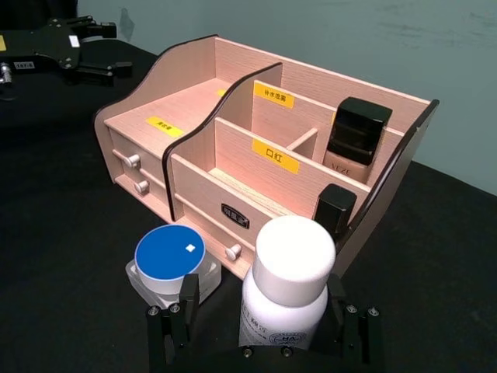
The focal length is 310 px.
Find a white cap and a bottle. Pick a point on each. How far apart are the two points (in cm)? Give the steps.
White cap: at (293, 262), depth ≈ 13.0 cm
Bottle: at (285, 291), depth ≈ 13.2 cm
Gap across the image ≈ 1.3 cm
Depth gap = 13.2 − 13.0 = 0.2 cm
Distance = √(gap across the image² + depth gap²) = √(1.3² + 0.2²) = 1.3 cm
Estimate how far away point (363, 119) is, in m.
0.226
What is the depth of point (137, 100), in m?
0.346
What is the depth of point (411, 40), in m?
0.381
